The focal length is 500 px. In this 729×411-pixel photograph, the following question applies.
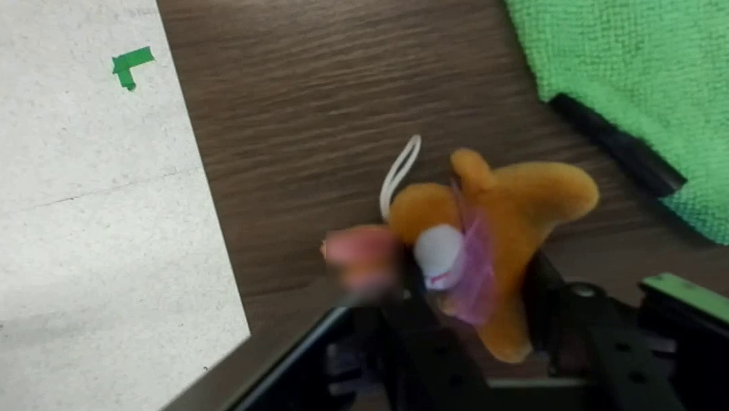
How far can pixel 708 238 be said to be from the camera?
172 mm

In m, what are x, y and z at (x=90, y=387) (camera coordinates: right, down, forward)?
(-0.583, 0.389, 1.084)

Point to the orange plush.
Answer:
[483, 250]

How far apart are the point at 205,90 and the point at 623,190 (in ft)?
0.49

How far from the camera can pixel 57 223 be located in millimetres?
996

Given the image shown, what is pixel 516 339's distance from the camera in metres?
0.15

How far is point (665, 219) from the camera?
17.2cm

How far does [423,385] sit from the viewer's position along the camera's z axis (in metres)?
0.09

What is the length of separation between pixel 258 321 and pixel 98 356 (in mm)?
1043

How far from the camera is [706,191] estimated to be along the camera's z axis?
16.1 cm

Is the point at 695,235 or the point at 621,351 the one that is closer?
the point at 621,351

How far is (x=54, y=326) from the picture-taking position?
3.462 feet

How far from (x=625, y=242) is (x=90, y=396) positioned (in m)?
1.21

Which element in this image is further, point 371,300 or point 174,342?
point 174,342

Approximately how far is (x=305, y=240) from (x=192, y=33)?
0.08m

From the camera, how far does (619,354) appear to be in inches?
3.64

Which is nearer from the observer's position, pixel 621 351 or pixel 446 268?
pixel 621 351

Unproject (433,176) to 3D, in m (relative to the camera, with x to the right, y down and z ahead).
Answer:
(0.025, -0.010, 0.178)
